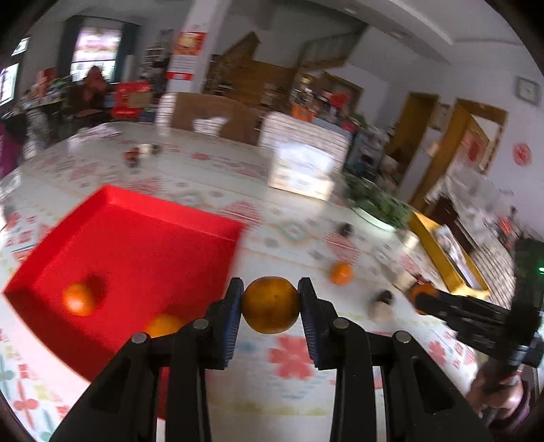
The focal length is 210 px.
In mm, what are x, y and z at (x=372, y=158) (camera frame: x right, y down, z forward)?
(1924, -1333, 3484)

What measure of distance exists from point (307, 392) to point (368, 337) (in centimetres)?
13.0

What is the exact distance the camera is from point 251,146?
654 millimetres

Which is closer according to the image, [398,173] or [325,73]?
[398,173]

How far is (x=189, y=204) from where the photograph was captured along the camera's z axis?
12.33 inches

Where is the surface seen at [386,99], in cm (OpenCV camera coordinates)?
(251.7, -283.9, 340.0)

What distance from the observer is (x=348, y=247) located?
0.349 metres

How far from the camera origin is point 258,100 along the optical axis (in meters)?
3.081

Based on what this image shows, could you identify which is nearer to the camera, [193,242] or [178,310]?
[178,310]

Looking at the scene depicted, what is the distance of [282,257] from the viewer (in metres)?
0.280

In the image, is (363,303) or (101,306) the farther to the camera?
(363,303)

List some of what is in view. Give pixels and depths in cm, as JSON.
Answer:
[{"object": "orange", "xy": [271, 305], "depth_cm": 10.0}]

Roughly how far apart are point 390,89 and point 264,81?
2.735 m

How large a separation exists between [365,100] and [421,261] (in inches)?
182.10

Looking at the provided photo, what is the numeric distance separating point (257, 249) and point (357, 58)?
4.875 metres

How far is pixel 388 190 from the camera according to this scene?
296.7 cm

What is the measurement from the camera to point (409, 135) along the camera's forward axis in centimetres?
272.7

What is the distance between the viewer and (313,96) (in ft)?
8.112
